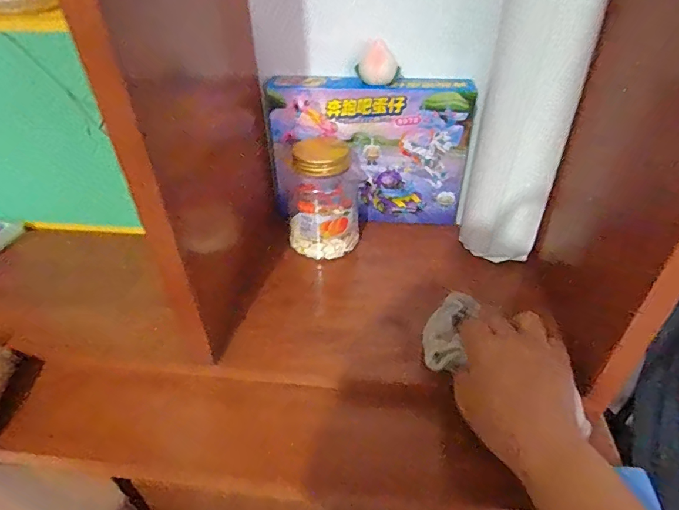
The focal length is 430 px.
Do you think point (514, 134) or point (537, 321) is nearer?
point (537, 321)

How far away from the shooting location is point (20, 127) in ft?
1.642

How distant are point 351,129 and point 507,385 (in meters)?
0.323

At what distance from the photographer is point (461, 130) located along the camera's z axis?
480mm

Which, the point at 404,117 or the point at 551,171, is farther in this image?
the point at 404,117

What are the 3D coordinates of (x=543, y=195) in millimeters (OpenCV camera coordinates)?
(215, -62, 449)

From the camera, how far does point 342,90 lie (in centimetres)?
46.7

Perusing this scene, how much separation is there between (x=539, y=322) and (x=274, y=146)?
0.349m

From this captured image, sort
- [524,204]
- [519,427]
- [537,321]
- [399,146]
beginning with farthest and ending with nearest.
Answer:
[399,146] → [524,204] → [537,321] → [519,427]

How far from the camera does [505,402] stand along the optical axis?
0.299 metres

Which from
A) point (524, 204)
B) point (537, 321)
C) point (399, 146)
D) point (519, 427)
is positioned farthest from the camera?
point (399, 146)

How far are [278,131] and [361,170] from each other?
0.110 metres

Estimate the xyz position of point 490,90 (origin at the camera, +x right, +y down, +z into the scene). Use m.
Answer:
(0.150, -0.163, 0.422)

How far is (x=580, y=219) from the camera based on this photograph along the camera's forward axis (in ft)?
1.554

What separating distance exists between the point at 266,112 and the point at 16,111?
28.5 centimetres

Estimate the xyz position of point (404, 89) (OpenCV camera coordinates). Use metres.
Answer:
(0.071, -0.180, 0.465)

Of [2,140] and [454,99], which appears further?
[2,140]

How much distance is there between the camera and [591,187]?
467mm

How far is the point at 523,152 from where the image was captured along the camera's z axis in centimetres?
41.5

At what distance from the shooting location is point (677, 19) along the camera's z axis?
0.393 meters

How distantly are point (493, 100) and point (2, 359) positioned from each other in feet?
1.717

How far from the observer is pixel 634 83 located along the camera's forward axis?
0.428 m

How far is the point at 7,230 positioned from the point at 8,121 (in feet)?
0.451
